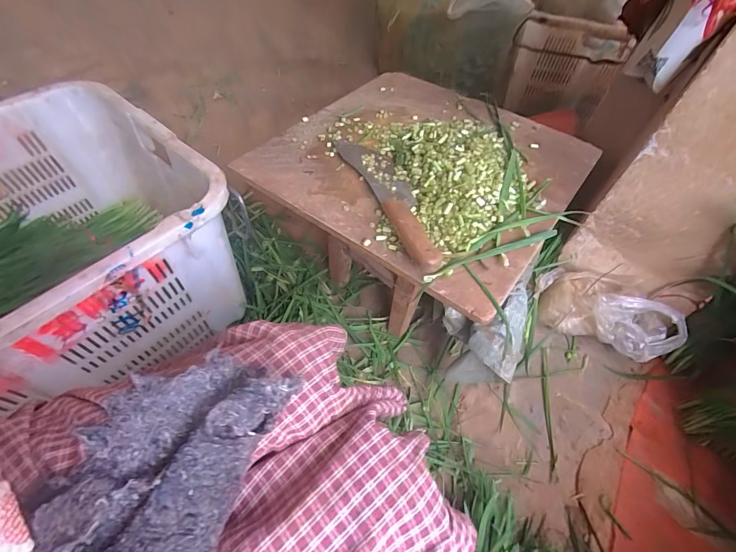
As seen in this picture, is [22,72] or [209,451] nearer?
[209,451]

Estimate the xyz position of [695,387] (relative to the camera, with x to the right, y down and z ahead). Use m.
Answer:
(0.667, 0.227, 0.728)

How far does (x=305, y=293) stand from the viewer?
31.32 inches

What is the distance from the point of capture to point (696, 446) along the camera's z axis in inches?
27.19

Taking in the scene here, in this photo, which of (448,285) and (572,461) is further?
(572,461)

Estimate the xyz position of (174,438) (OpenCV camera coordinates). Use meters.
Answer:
(-0.140, 0.117, 0.258)

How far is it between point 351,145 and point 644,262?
0.662 m

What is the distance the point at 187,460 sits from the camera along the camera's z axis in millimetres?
237

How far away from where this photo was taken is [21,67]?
49.73 inches

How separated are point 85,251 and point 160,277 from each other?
346 millimetres

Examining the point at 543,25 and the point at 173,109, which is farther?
the point at 173,109

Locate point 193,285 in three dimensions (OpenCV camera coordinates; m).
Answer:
(-0.284, 0.015, 0.583)

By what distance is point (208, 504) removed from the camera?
0.789ft

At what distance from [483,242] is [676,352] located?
2.114 feet

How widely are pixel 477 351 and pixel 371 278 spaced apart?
1.106 ft

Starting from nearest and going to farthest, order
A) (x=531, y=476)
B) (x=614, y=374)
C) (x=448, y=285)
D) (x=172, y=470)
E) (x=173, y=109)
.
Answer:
(x=172, y=470) < (x=448, y=285) < (x=531, y=476) < (x=614, y=374) < (x=173, y=109)

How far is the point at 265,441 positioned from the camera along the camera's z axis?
28.1 cm

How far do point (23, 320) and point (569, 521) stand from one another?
0.829 m

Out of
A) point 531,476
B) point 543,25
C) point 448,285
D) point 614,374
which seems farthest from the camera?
point 543,25

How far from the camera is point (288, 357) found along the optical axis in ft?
0.970

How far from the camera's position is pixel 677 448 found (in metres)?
0.694

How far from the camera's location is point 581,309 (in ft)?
2.500

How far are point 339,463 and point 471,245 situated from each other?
0.293 meters
